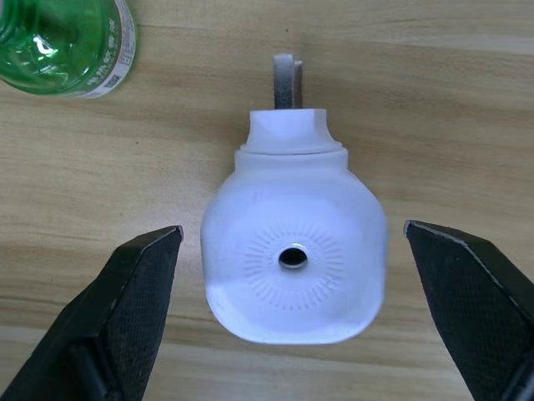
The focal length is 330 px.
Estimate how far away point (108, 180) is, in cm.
14.7
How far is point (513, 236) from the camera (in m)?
0.145
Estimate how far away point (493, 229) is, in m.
0.144
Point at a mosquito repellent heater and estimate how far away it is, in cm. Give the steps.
Location: (294, 255)
Endpoints: (214, 199), (376, 199)
Size in the image = 376 - 214 = 162 px
Actual size ≈ 4.6 cm
Distance = focal length · actual size / size in the image = 330 · 4.6 / 162 = 9.4 cm
